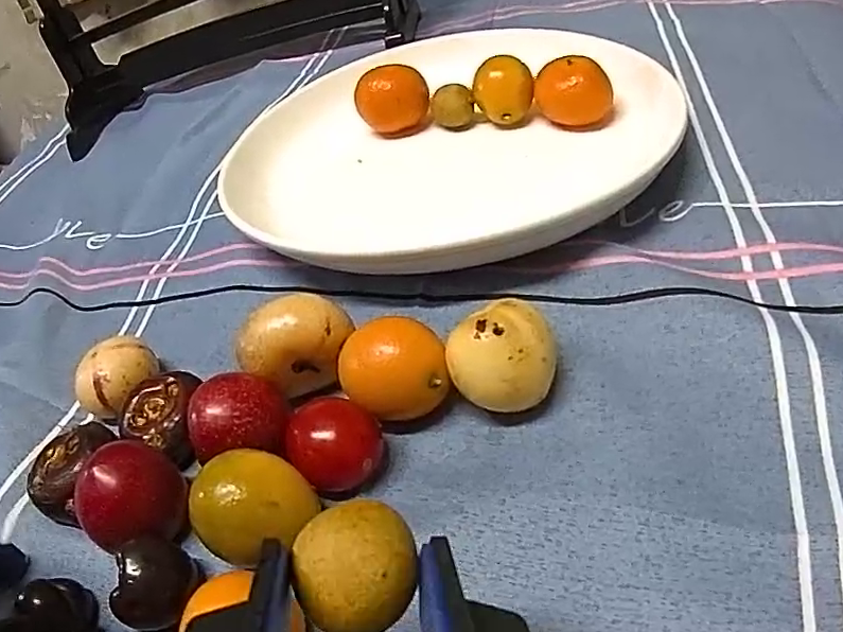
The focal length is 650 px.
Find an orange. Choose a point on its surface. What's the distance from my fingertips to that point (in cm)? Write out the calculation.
Where the fingertips would meet: pixel (365, 573), depth ≈ 12.9 cm
Orange: pixel (394, 373), depth ≈ 21.9 cm
Forward = object depth - fingertip depth = 21.9 - 12.9 = 9.0 cm
Right of the fingertips ≈ 1.1 cm
Down from the fingertips ≈ -4.3 cm
Distance = √(forward² + right² + down²) = √(9.0² + 1.1² + (-4.3)²) = 10.0 cm
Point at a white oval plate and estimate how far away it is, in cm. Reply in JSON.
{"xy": [312, 187], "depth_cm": 36.3}
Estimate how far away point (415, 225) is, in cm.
30.9
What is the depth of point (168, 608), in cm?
19.7
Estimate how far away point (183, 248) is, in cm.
37.5
